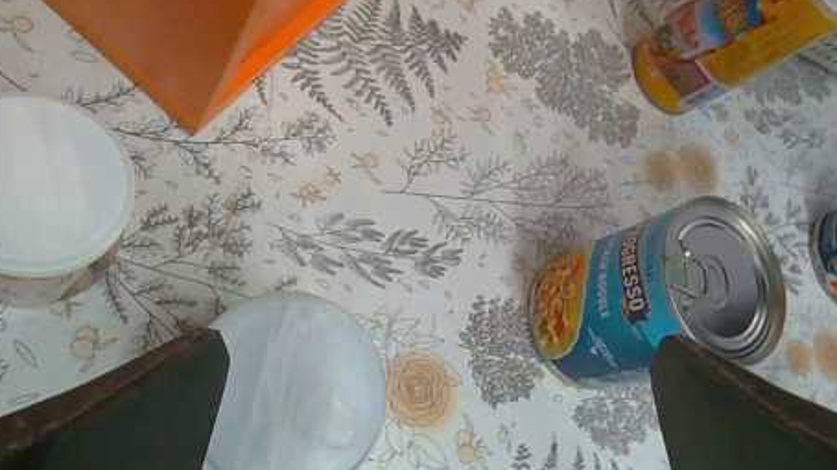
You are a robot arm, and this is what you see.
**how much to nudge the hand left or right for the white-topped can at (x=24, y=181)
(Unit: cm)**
Left by 13.9 cm

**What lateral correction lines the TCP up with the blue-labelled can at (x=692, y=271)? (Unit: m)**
Right by 0.121 m

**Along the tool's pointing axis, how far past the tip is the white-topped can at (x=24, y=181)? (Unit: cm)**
About 9.5 cm

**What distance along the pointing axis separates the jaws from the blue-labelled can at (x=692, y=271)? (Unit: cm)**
About 13.6 cm

